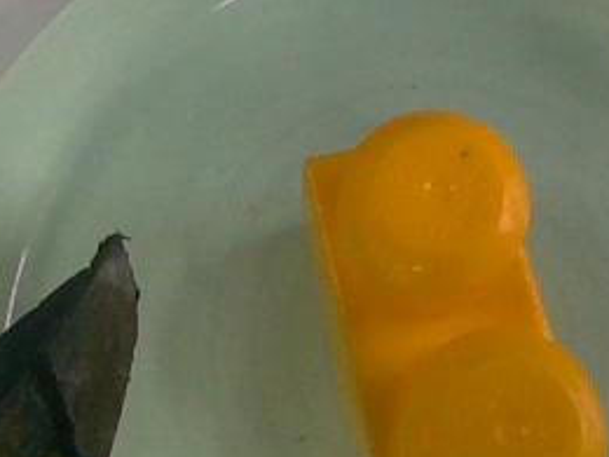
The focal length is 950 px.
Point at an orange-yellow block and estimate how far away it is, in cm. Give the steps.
Position in the image: (457, 340)
Edge pixels: (348, 367), (546, 317)
Size in pixels = √((546 - 348)² + (367 - 317)²) = 204 px
True size ≈ 2.8 cm
Distance from the camera = focal length · true size / size in pixels = 950 · 2.8 / 204 = 13.0 cm
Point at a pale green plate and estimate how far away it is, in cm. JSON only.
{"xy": [176, 118], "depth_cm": 18.4}
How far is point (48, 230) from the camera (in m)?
0.171
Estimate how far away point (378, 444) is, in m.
0.124
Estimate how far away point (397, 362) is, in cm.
12.9
